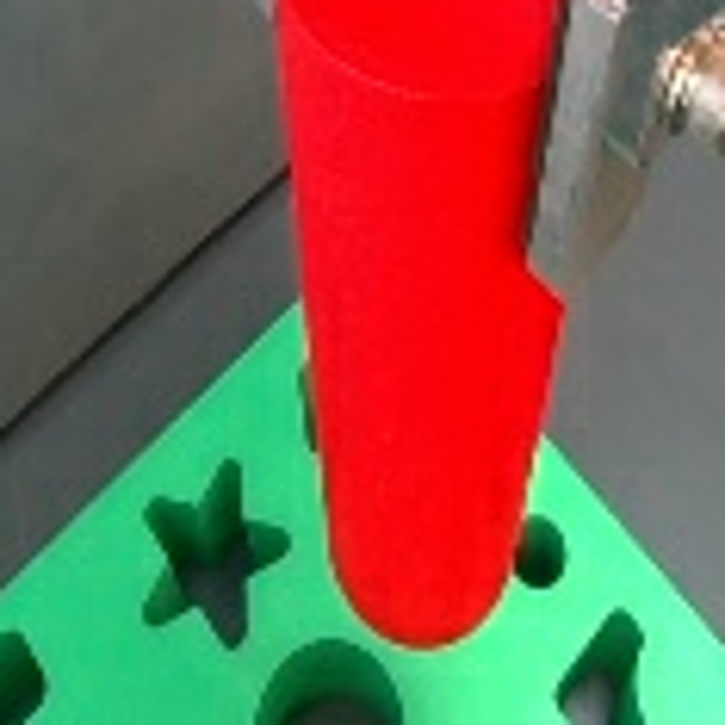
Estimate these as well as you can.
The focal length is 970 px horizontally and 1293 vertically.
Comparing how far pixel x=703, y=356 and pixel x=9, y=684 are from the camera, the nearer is pixel x=9, y=684.
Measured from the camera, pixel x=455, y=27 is 0.127 metres away.
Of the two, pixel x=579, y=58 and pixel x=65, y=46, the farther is pixel x=65, y=46.
